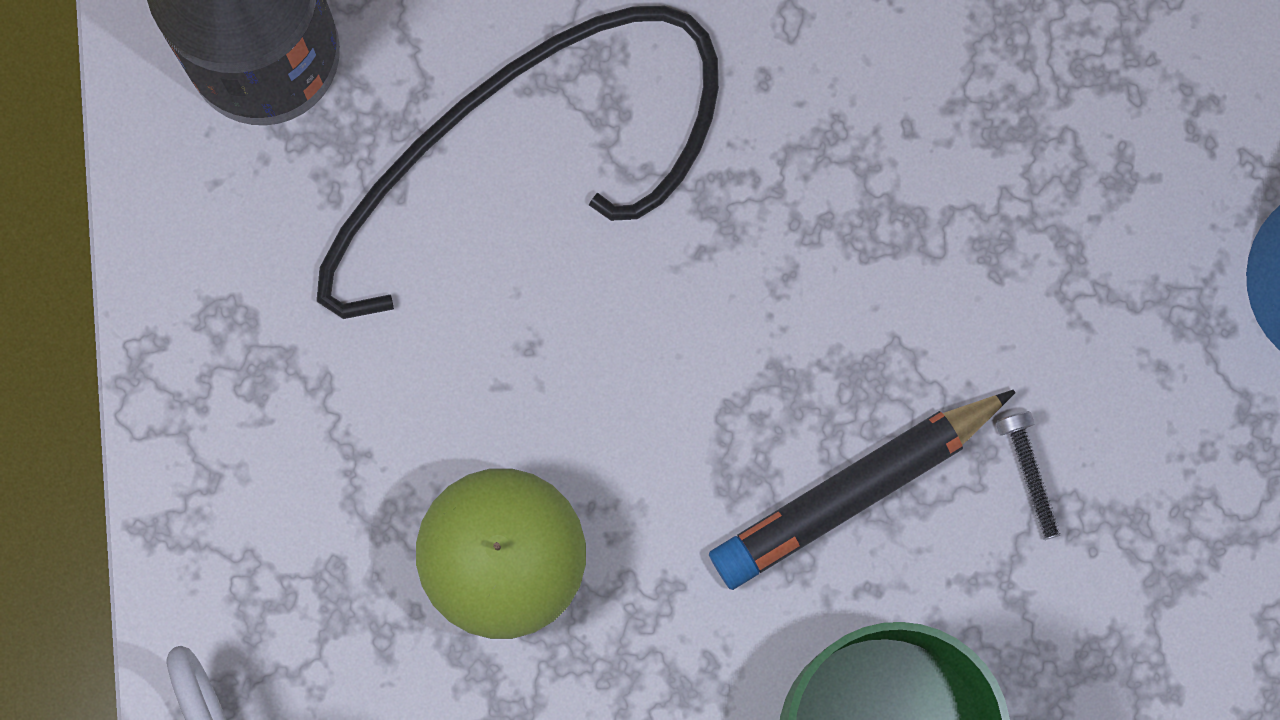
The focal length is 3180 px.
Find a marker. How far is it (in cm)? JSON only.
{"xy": [851, 491], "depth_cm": 129.6}
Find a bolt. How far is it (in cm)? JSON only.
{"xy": [1029, 468], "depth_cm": 130.5}
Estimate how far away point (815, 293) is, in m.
1.325
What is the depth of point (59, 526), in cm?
209.4
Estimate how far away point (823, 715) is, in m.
1.298
